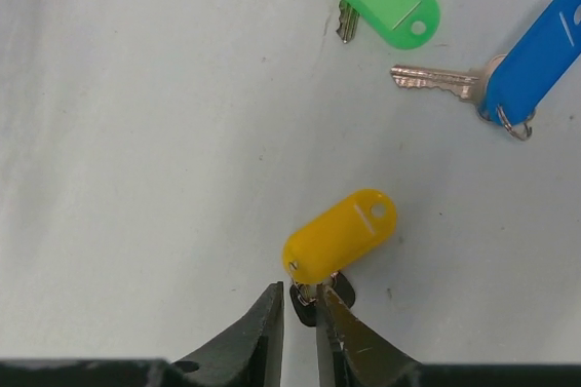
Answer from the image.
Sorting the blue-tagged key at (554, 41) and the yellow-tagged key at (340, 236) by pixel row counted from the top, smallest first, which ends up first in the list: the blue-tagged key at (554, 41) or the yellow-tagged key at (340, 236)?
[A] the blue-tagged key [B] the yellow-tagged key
A
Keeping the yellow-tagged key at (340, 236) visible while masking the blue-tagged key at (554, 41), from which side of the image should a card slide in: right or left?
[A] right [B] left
A
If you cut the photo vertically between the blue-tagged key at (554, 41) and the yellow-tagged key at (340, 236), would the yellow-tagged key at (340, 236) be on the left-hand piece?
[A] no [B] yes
B
